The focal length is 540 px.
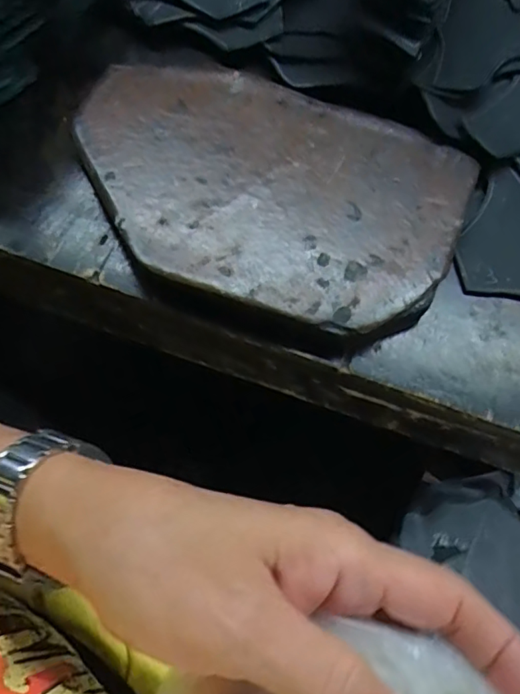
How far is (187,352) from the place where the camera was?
0.405m

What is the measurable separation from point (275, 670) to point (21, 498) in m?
0.098

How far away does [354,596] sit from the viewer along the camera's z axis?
0.523ft

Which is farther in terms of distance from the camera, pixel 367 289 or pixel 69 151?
pixel 69 151

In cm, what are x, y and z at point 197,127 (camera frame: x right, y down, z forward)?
(-4.2, -14.8, 36.2)

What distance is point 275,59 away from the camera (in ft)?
1.267

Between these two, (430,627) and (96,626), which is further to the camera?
(96,626)

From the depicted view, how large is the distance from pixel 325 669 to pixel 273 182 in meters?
0.287

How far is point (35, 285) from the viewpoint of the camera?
1.254ft

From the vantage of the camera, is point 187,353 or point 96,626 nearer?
point 96,626

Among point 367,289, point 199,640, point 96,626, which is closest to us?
point 199,640

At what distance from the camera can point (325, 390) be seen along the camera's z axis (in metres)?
0.370

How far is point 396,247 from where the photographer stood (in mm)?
337

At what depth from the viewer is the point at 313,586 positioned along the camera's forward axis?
15.6cm

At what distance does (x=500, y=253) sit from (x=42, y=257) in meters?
0.302

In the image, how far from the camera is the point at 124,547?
153mm

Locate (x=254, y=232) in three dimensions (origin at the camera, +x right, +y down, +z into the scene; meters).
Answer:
(-0.003, -0.072, 0.339)

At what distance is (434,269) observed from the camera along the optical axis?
336 mm

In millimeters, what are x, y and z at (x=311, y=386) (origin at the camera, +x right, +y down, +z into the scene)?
(36, 28, 375)

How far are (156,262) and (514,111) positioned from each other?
269 millimetres

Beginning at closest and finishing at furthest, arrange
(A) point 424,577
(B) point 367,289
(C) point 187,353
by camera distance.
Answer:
1. (A) point 424,577
2. (B) point 367,289
3. (C) point 187,353

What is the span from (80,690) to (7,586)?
0.074 meters

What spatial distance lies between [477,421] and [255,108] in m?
0.254
